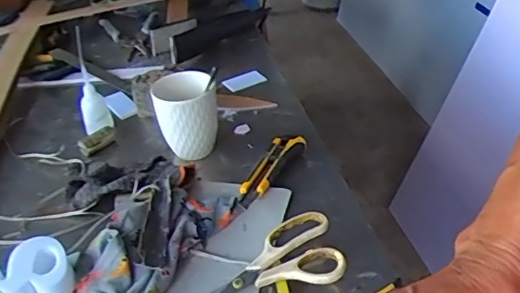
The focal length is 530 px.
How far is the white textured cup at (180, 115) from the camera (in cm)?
73.2
